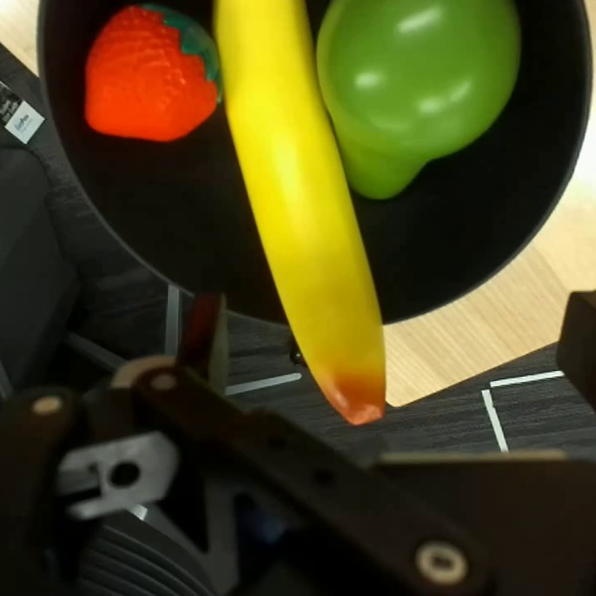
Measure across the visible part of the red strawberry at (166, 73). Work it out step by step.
Physical size ≈ 4.3 cm
Edge pixels: (85, 71), (218, 75)
Apparent size = sqrt((218 - 85)^2 + (75 - 71)^2) = 133 px
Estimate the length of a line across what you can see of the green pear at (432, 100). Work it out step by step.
Physical size ≈ 5.9 cm
Edge pixels: (323, 100), (508, 100)
Apparent size = 508 - 323 = 185 px
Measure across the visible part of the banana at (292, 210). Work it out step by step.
Physical size ≈ 3.7 cm
Edge pixels: (255, 220), (350, 197)
Apparent size = sqrt((350 - 255)^2 + (220 - 197)^2) = 98 px
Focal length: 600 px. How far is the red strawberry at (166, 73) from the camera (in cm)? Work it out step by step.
Depth = focal length * physical size / apparent size = 600 * 4.3 / 133 = 19.4 cm
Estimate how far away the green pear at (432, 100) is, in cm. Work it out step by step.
Depth = focal length * physical size / apparent size = 600 * 5.9 / 185 = 19.1 cm
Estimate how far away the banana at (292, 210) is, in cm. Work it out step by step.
Depth = focal length * physical size / apparent size = 600 * 3.7 / 98 = 22.7 cm
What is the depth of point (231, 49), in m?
0.209
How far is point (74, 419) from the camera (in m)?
0.105
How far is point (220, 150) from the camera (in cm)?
26.4
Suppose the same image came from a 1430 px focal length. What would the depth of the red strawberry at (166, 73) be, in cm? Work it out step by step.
Depth = focal length * physical size / apparent size = 1430 * 4.3 / 133 = 46.2 cm
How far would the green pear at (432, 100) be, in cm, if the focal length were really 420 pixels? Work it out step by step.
Depth = focal length * physical size / apparent size = 420 * 5.9 / 185 = 13.4 cm
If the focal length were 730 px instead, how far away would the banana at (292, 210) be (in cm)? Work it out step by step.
Depth = focal length * physical size / apparent size = 730 * 3.7 / 98 = 27.6 cm
